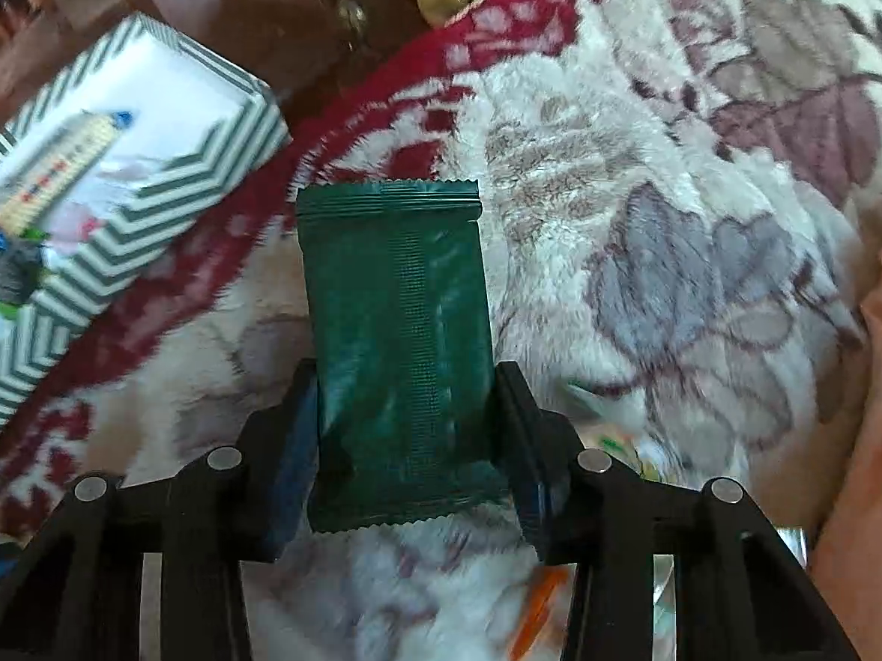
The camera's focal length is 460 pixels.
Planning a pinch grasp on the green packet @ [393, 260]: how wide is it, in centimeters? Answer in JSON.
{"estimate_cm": 4.5}
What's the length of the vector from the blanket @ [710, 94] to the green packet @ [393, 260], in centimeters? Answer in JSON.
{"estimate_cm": 24.7}
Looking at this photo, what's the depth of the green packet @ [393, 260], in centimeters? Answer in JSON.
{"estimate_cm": 12.2}
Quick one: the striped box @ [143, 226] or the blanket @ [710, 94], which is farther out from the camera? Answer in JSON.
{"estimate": "blanket"}
